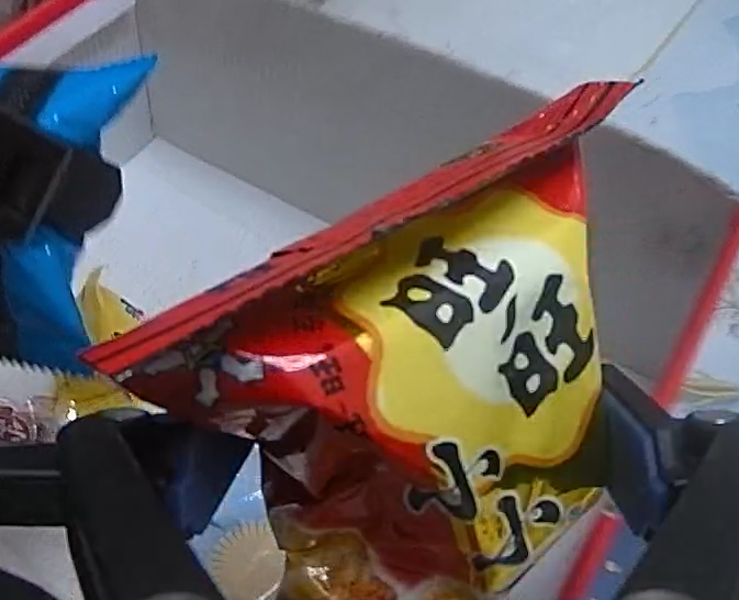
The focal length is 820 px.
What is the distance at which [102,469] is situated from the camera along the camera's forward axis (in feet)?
0.276

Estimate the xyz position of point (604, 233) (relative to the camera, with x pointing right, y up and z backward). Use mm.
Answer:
(84, 23, -283)

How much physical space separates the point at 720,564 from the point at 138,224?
33.9 cm

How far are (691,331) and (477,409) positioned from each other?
0.128m

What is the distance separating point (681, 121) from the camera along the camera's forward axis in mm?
424

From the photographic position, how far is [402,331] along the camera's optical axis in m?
0.103

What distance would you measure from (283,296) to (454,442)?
2.9cm

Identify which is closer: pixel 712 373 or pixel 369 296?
pixel 369 296

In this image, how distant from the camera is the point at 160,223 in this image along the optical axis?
1.212 feet

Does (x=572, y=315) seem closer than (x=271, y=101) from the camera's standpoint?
Yes

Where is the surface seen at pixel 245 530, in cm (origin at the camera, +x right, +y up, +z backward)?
(-4.1, -7.7, -26.2)

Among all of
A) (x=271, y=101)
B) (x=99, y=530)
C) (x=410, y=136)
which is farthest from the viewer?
(x=271, y=101)

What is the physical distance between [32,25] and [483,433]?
0.888 feet

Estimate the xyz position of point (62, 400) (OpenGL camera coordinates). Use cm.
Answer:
(-12.1, -4.2, -30.5)

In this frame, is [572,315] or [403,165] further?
[403,165]

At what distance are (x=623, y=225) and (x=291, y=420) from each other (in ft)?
0.674

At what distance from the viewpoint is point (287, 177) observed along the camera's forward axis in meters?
0.366

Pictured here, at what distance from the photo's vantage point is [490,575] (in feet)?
0.370

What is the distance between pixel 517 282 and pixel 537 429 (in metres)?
0.021

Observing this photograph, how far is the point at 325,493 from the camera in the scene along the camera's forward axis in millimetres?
112

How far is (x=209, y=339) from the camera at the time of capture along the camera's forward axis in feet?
0.309

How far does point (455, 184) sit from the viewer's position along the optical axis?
0.361 feet

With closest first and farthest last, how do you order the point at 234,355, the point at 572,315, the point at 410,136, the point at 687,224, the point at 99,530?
1. the point at 99,530
2. the point at 234,355
3. the point at 572,315
4. the point at 687,224
5. the point at 410,136
